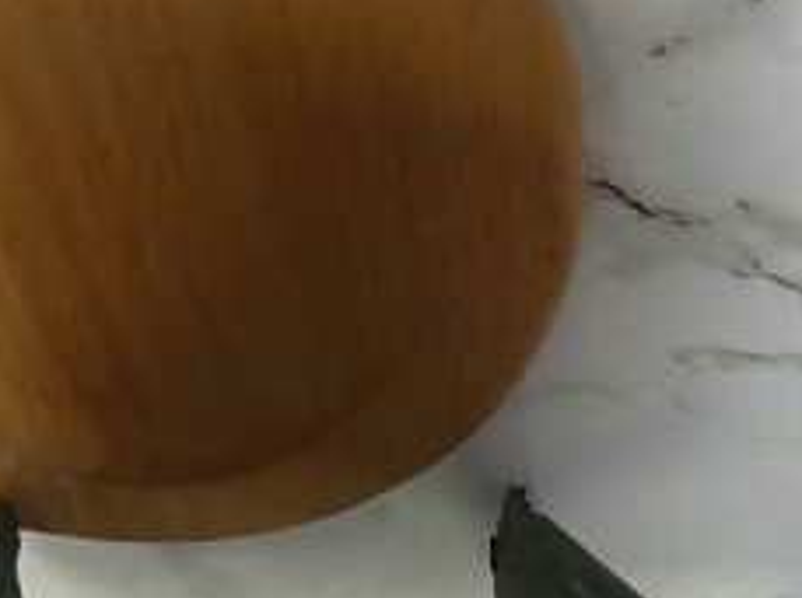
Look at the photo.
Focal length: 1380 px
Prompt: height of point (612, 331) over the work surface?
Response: 0mm

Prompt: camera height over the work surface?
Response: 99mm

